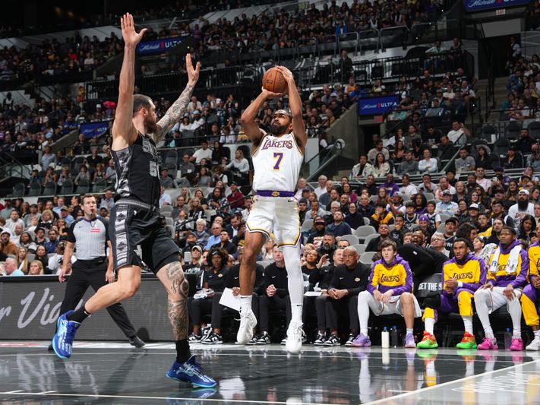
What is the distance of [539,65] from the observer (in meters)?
23.8

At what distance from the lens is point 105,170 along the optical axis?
75.7 feet

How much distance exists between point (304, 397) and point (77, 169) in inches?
760

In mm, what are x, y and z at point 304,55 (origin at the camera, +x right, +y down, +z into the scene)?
(1283, -5412, 28686)

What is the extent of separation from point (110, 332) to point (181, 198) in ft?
23.4

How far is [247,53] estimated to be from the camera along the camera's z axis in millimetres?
29680

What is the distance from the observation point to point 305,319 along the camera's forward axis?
38.6 ft

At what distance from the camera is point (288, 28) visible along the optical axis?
30.5 metres

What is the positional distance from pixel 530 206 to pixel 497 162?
381 cm

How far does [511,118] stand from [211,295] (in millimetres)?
11791

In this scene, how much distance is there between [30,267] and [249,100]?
530 inches

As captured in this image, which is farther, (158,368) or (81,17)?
(81,17)

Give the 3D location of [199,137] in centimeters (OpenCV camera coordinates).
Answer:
(-214, -198, 2365)

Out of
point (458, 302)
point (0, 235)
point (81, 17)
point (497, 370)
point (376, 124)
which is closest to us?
point (497, 370)

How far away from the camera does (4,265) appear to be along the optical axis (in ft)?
49.3

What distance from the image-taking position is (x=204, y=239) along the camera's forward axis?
52.3 feet

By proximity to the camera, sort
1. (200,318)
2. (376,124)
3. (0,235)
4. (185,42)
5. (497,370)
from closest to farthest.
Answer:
(497,370), (200,318), (0,235), (376,124), (185,42)

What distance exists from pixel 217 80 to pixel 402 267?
1800 cm

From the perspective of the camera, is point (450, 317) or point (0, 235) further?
point (0, 235)

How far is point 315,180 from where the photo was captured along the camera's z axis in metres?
20.5

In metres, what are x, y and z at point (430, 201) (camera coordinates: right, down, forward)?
(3.12, -0.01, 15.22)

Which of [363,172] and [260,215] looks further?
[363,172]

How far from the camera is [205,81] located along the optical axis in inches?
1109
